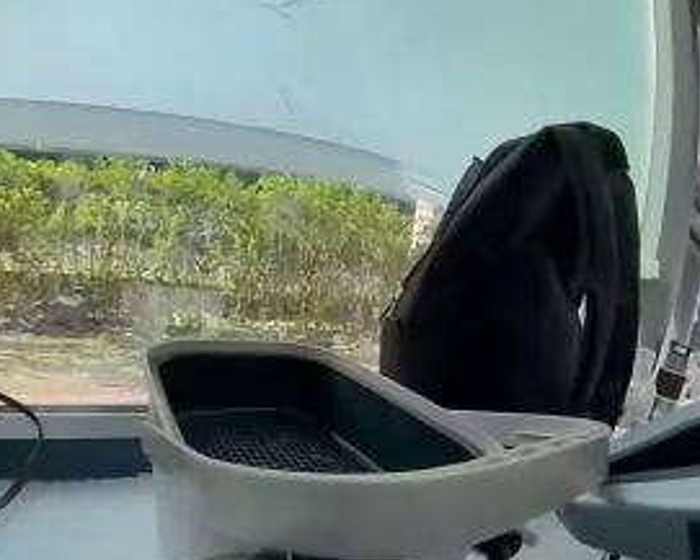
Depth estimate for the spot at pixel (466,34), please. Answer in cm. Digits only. 60.4
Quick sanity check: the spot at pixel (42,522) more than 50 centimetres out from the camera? No
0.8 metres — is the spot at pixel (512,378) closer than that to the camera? Yes
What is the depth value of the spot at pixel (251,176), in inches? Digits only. 19.0
